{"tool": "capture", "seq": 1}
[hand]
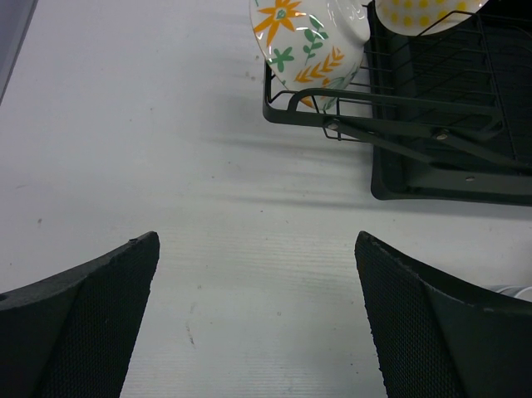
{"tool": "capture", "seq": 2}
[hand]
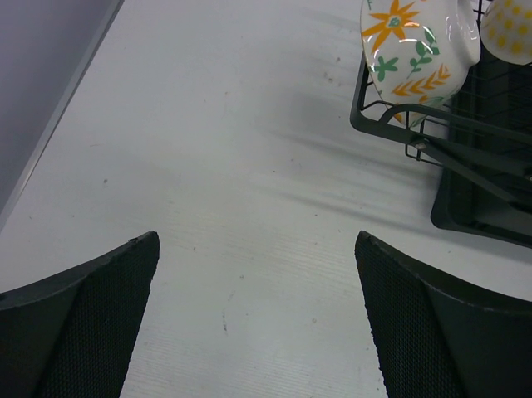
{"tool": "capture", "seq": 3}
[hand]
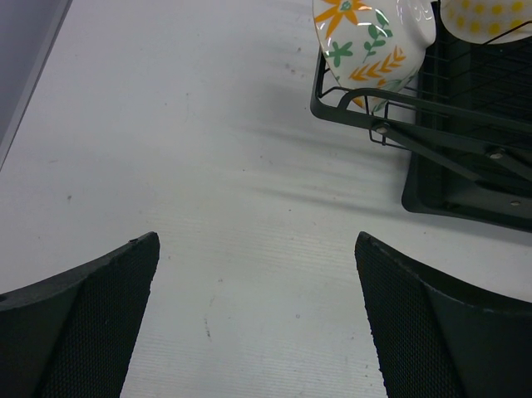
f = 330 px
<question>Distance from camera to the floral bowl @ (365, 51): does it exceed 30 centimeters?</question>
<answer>no</answer>
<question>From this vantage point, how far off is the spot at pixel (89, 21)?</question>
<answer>It's about 42.1 centimeters away.</answer>
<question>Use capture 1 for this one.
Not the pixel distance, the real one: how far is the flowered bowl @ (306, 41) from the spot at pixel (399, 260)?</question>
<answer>approx 18.8 centimeters</answer>
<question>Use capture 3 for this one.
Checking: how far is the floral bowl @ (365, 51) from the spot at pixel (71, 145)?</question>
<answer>They're about 33.8 centimeters apart.</answer>
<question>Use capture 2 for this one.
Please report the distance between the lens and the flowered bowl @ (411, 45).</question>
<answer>22.4 centimeters.</answer>
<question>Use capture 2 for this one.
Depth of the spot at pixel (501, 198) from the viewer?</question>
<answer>Depth: 29.8 centimeters.</answer>
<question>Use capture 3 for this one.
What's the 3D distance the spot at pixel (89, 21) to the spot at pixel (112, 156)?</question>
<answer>It's about 19.8 centimeters.</answer>
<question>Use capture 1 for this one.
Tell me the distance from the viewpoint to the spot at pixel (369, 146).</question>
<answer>Close to 44.0 centimeters.</answer>
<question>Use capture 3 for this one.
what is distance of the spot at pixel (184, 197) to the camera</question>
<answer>Roughly 37.4 centimeters.</answer>
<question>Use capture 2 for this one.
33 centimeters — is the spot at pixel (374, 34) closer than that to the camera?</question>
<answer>yes</answer>
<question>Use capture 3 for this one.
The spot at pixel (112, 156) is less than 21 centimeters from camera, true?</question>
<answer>no</answer>
